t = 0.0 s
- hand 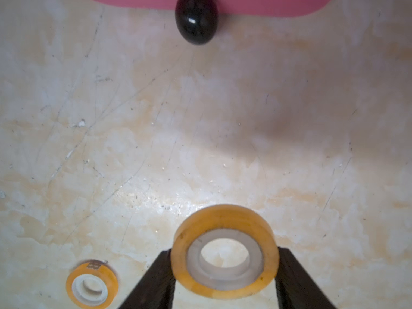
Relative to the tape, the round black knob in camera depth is farther.
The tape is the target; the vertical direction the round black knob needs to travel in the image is down.
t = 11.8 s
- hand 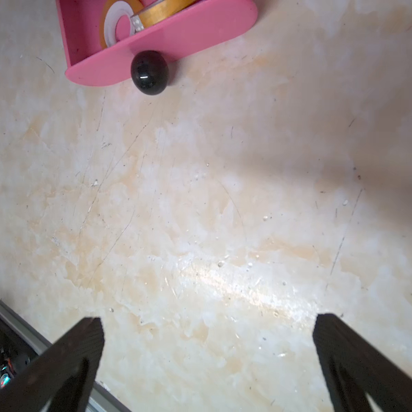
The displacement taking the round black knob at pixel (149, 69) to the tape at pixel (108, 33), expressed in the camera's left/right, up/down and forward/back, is 49 mm left, 54 mm up and 40 mm forward.
